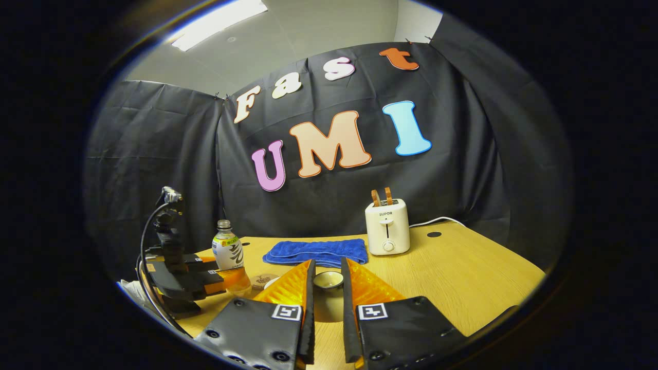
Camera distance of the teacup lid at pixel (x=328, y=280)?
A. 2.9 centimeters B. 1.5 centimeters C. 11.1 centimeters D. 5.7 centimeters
C.
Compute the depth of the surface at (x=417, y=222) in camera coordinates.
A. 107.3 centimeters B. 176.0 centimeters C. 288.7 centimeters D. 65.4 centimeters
D.
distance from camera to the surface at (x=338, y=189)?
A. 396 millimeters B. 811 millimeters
B.
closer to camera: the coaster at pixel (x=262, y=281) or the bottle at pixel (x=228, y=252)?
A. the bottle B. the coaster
A.
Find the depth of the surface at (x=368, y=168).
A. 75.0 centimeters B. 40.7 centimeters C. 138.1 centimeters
A.
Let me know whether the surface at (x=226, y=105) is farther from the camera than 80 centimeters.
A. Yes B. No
A.
